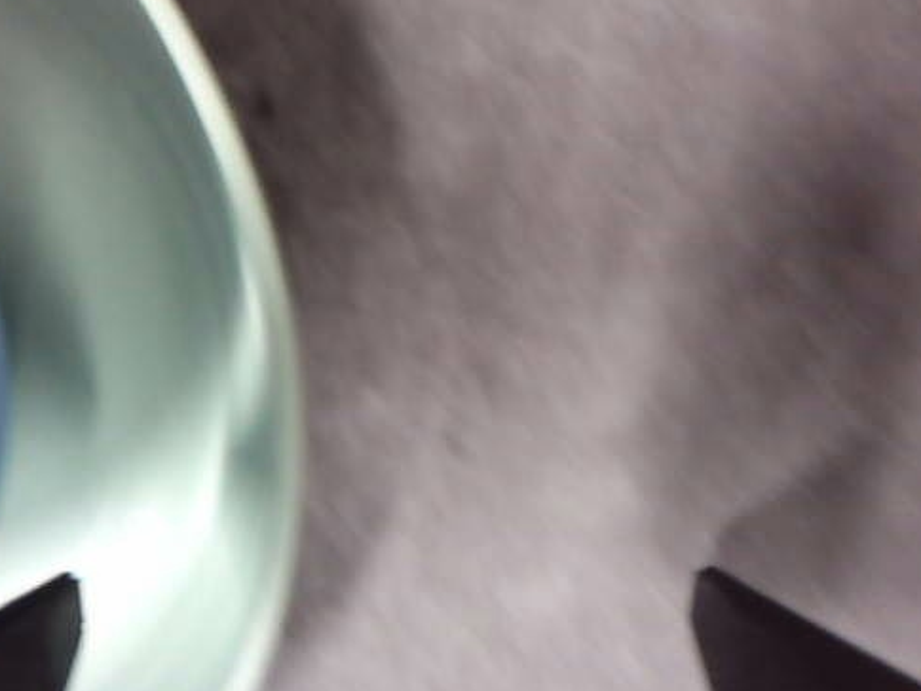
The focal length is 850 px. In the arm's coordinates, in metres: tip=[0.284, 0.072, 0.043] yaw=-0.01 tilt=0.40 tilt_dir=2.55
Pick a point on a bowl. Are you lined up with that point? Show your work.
Bowl: pixel (42, 63)
Going straight down, the gripper lands at: (429, 555)
Error right in the picture ~ -0.066 m
Error up in the picture ~ 0.079 m
Picture right, in the arm's axes = (cos(yaw), sin(yaw)) = (cos(-0.01), sin(-0.01)) = (1.000, -0.010)
Picture up, in the arm's axes = (-sin(yaw), cos(yaw)) = (0.010, 1.000)
Move = error right * picture right + error up * picture up = -0.066 * (1.000, -0.010) + 0.079 * (0.010, 1.000) = (-0.065, 0.080) m
Goal = tip + move = (0.284, 0.072) + (-0.065, 0.080) = (0.219, 0.152) m
Length of the move = sqrt((-0.065)**2 + 0.080**2) = 0.103 m
Lined up (within 0.02 m)? 0.103 >= 0.02, so no
